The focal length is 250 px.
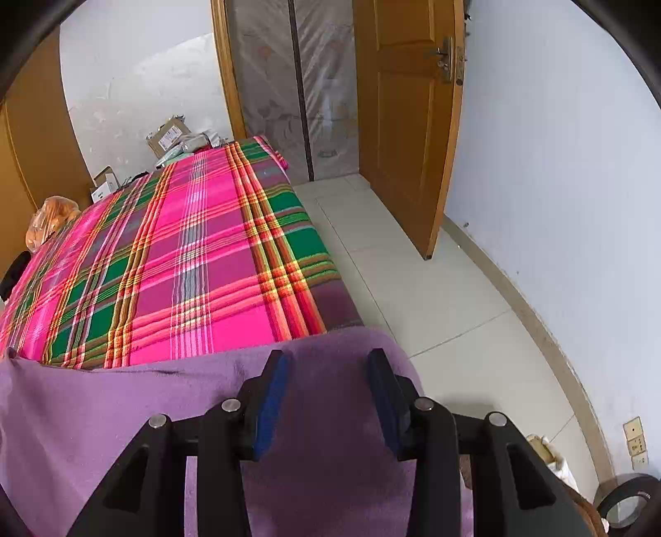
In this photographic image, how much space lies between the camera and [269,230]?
0.720 ft

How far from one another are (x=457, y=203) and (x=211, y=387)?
1376mm

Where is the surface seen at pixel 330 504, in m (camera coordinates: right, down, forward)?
(0.001, 0.093, 0.081)

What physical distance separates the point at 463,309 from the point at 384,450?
3.378ft

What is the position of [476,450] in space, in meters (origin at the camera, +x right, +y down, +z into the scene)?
(0.050, 0.054, 0.062)

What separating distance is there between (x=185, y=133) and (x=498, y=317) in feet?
5.56

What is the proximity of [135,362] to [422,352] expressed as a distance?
89.5cm

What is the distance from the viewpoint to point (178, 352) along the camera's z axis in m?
0.14

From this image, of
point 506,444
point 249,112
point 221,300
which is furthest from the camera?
point 249,112

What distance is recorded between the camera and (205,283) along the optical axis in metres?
0.18

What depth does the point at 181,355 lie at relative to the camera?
14.2 centimetres

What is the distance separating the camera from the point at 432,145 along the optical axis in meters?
0.82

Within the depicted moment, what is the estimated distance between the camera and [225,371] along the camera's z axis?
12.1cm

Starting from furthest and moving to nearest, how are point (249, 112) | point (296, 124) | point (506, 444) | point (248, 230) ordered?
point (296, 124), point (249, 112), point (248, 230), point (506, 444)

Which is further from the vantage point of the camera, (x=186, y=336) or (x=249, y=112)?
(x=249, y=112)

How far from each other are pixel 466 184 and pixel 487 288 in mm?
523

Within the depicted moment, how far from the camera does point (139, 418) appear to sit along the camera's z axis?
0.10m

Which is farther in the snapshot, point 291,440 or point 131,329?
point 131,329

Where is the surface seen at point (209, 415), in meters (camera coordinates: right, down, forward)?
(-0.039, 0.041, 0.070)

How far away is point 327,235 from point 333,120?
0.90m

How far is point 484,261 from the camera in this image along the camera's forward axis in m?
1.05

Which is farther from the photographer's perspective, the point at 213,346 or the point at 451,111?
the point at 451,111

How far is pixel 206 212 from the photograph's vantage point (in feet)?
0.84
